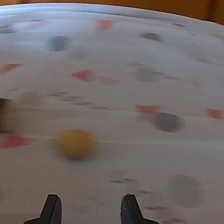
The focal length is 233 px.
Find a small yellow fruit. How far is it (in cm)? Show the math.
Position in the image: (76, 143)
Endpoints: (55, 144), (95, 144)
Size in the image = 95 - 55 = 40 px
Real size ~ 3.4 cm
Distance = focal length * real size / size in the image = 233 * 3.4 / 40 = 19.8 cm
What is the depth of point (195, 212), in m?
0.162
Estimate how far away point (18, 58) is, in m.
0.311
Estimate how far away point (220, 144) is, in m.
0.208
